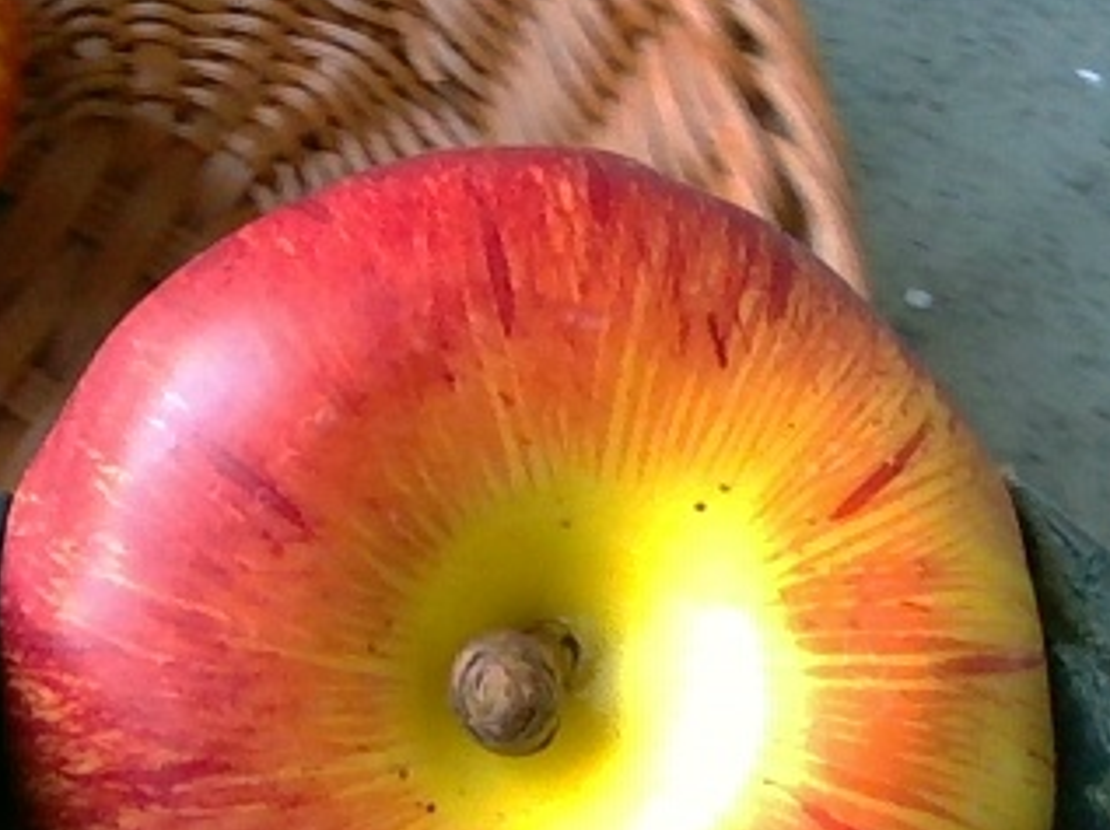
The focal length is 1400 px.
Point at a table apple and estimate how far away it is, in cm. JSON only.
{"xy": [523, 628], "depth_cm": 8.0}
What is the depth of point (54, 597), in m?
0.080
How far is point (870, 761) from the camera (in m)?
0.074
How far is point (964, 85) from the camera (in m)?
0.268
